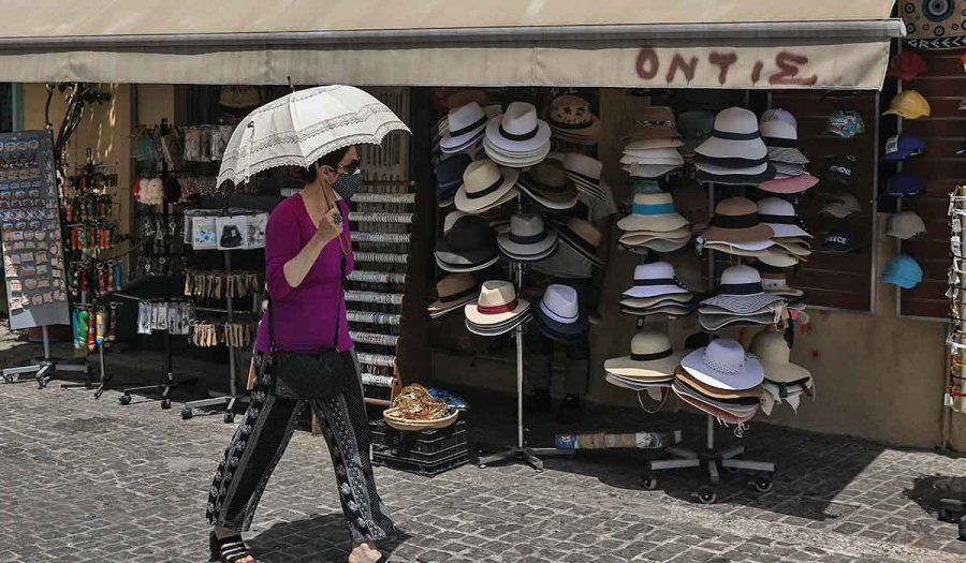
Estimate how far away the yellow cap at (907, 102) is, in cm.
730.5
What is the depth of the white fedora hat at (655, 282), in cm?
705.1
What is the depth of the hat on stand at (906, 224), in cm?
748.0
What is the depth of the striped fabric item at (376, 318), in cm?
821.9
